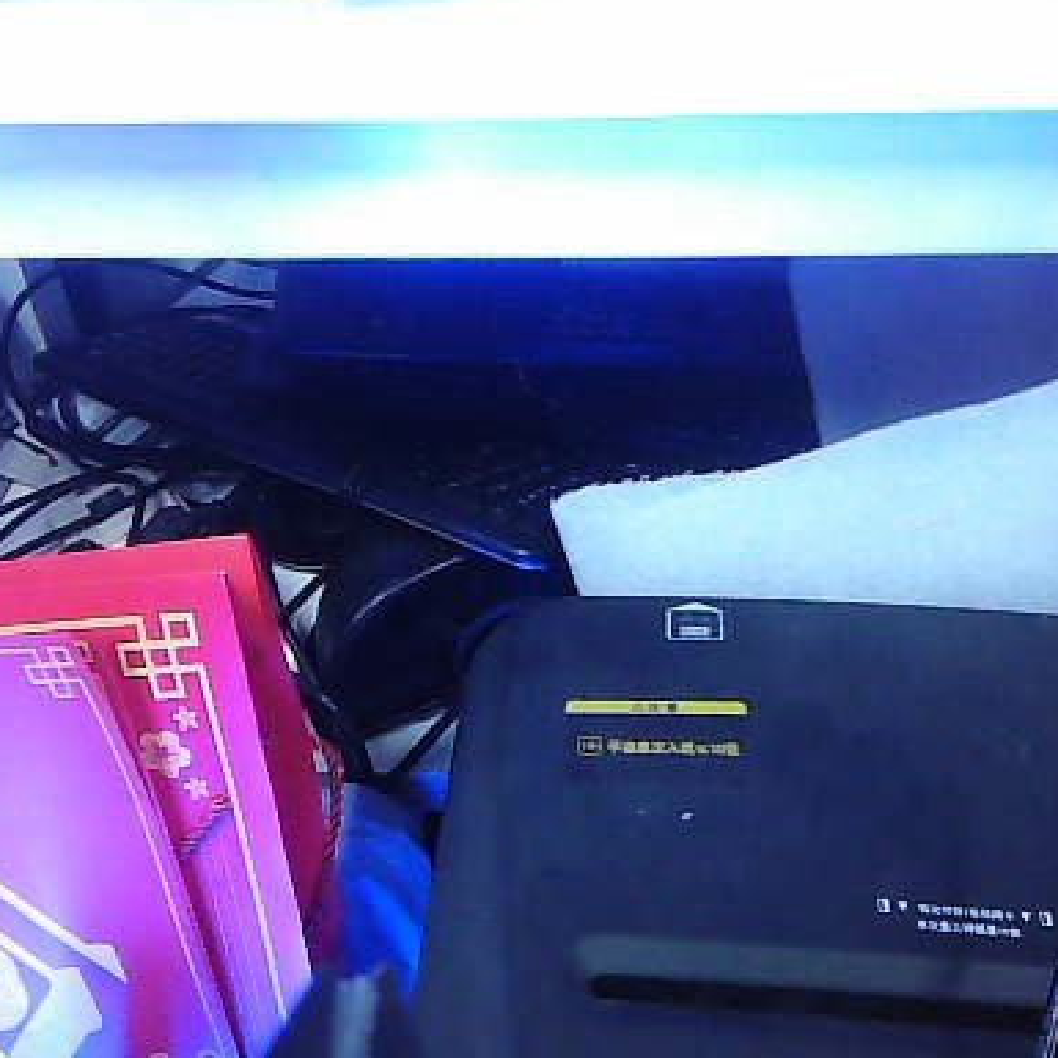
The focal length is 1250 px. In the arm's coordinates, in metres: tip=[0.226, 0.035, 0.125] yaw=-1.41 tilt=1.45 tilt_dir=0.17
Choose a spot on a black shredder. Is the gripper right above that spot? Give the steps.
Black shredder: pixel (867, 894)
Going straight down, the gripper lands: below the picture
Offset right in the picture ≈ 0.116 m
Offset up in the picture ≈ 0.192 m
Picture right, in the arm's axes = (cos(yaw), sin(yaw)) = (cos(-1.41), sin(-1.41)) = (0.160, -0.987)
Picture up, in the arm's axes = (-sin(yaw), cos(yaw)) = (0.987, 0.160)
Move = offset right * picture right + offset up * picture up = 0.116 * (0.160, -0.987) + 0.192 * (0.987, 0.160) = (0.208, -0.084) m
Goal = tip + move = (0.226, 0.035) + (0.208, -0.084) = (0.434, -0.049) m
Distance to move = sqrt(0.208^2 + (-0.084)^2) = 0.224 m
Lined up (within 0.02 m)? 0.224 >= 0.02, so no
